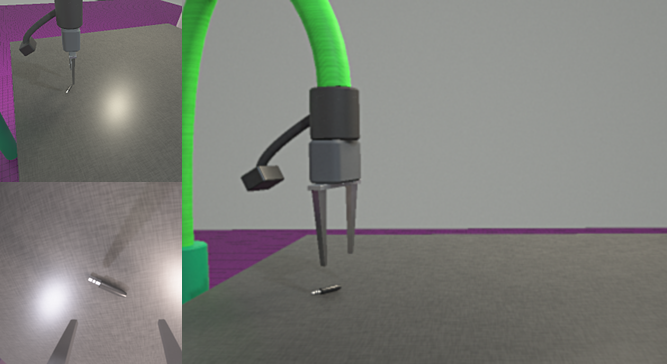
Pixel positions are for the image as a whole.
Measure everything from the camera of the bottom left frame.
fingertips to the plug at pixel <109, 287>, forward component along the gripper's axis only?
3.6 cm
